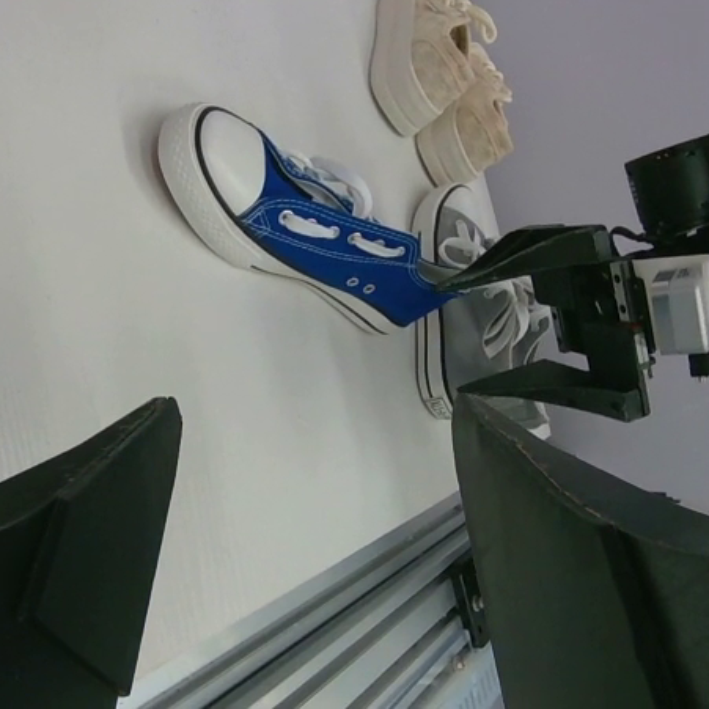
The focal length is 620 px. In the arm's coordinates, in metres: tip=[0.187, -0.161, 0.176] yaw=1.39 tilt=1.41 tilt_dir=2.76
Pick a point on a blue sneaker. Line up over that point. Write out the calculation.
Blue sneaker: at (302, 230)
Where the gripper would land: (1, 490)
Error right in the picture: about 0.124 m
Error up in the picture: about 0.169 m
Picture right, in the arm's axes = (cos(yaw), sin(yaw)) = (cos(1.39), sin(1.39)) = (0.180, 0.984)
Picture up, in the arm's axes = (-sin(yaw), cos(yaw)) = (-0.984, 0.180)
Move = error right * picture right + error up * picture up = 0.124 * (0.180, 0.984) + 0.169 * (-0.984, 0.180) = (-0.144, 0.152) m
New position = tip + move = (0.187, -0.161) + (-0.144, 0.152) = (0.043, -0.009) m
Distance to move = sqrt((-0.144)^2 + 0.152^2) = 0.209 m
Already lined up (within 0.02 m)? 0.209 >= 0.02, so no
